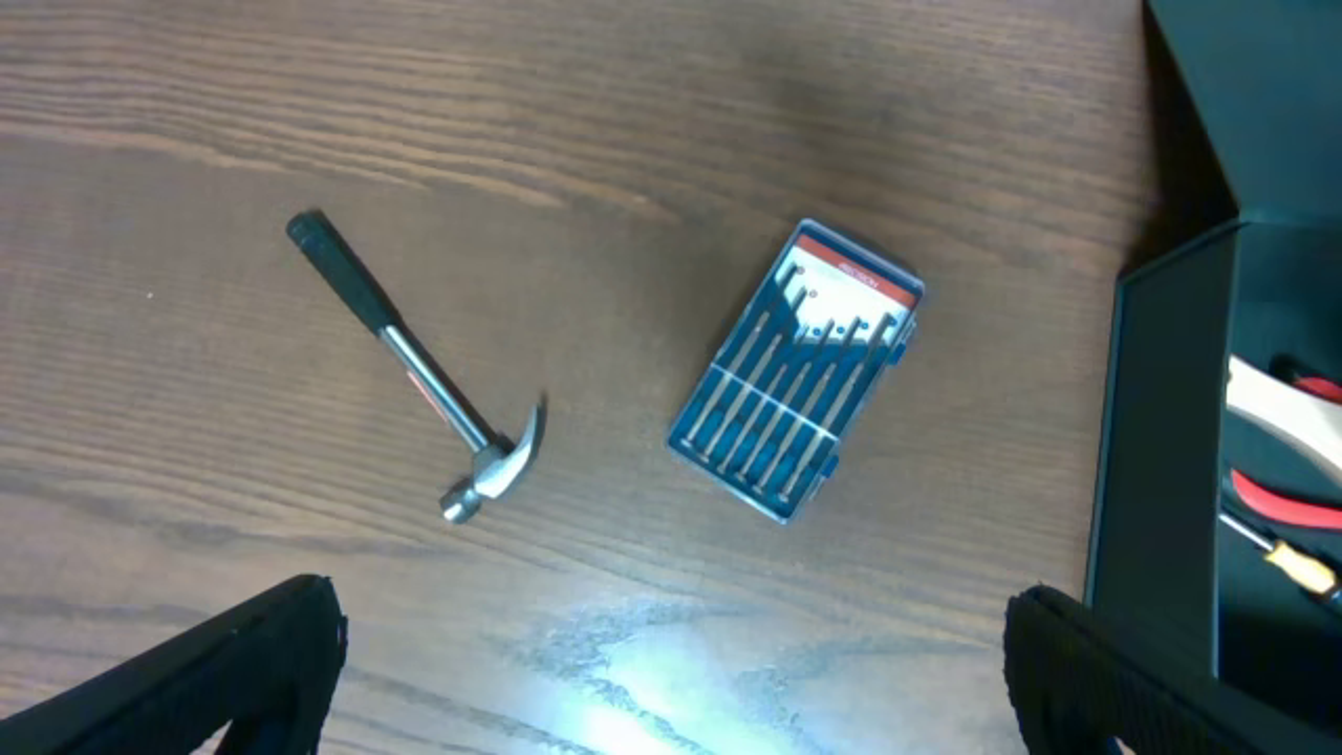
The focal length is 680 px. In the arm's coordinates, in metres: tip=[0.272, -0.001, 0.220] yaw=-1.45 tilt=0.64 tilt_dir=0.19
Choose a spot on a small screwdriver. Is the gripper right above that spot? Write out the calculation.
Small screwdriver: at (1307, 569)
Where the gripper would land: (698, 536)
Gap right in the image ≈ 0.261 m
Gap up in the image ≈ -0.010 m
Image right, in the arm's axes = (cos(yaw), sin(yaw)) = (cos(-1.45), sin(-1.45)) = (0.121, -0.993)
Image up, in the arm's axes = (-sin(yaw), cos(yaw)) = (0.993, 0.121)
Move = gap right × image right + gap up × image up = 0.261 × (0.121, -0.993) + (-0.010) × (0.993, 0.121) = (0.022, -0.260) m
Goal = tip + move = (0.272, -0.001) + (0.022, -0.260) = (0.294, -0.261) m
Distance to move = √(0.022² + (-0.260)²) = 0.261 m
Lined up (within 0.02 m)? 0.261 ≥ 0.02, so no
